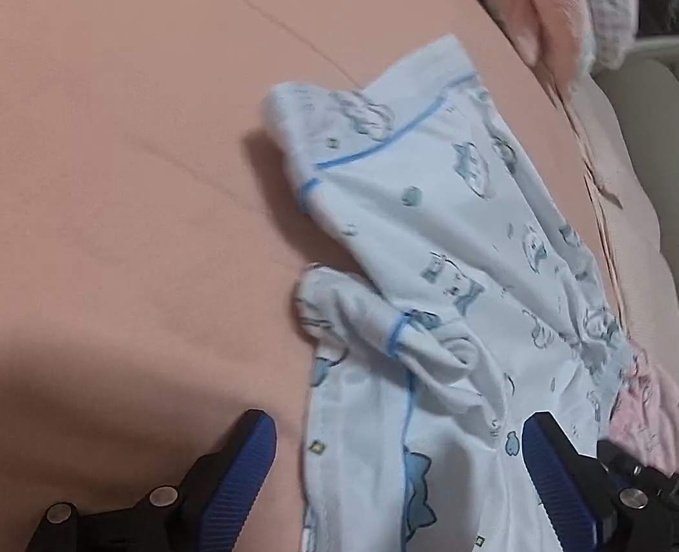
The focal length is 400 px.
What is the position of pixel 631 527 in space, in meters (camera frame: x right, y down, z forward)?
(0.056, 0.050, 0.051)

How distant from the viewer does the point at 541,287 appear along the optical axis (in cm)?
27.1

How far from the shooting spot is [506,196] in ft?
0.88

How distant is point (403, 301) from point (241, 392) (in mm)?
72

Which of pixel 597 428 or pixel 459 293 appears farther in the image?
pixel 597 428

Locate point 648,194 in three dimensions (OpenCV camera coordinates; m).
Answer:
(0.927, -0.274, 0.938)

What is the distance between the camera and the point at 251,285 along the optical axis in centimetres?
13.7

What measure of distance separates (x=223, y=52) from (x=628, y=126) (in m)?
1.46

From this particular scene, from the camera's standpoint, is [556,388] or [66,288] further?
[556,388]

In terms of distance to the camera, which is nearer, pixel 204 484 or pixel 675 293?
pixel 204 484

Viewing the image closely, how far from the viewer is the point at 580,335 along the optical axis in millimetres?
315

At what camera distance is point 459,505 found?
4.92 inches

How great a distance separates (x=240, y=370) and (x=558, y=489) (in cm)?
10.0

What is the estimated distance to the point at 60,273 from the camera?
0.310 feet

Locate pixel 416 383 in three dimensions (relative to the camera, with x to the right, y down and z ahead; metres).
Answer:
(0.029, 0.041, 0.147)

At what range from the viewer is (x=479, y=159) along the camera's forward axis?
0.24 metres

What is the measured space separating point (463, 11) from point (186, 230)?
0.53m

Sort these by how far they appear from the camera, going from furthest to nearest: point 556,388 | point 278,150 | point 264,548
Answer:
point 556,388 → point 278,150 → point 264,548

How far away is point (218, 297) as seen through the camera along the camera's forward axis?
12.7cm

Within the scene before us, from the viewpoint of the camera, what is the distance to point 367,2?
0.872 ft

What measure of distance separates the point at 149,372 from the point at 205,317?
2.6cm

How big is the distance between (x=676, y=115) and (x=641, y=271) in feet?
2.80

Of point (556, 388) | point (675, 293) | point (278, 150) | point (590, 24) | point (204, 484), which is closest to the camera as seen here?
point (204, 484)
